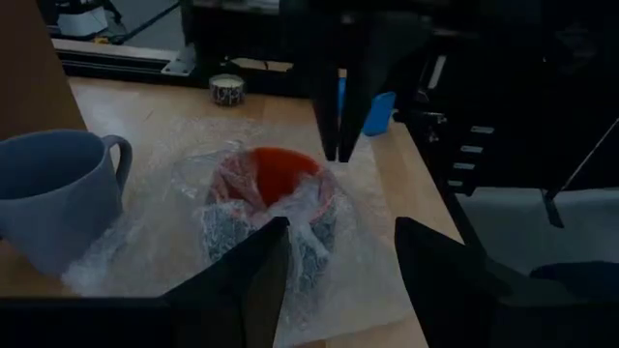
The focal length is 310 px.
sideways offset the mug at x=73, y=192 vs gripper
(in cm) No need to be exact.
18 to the left

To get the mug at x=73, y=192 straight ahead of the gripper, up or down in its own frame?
down

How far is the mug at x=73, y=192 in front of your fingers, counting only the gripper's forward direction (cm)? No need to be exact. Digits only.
10

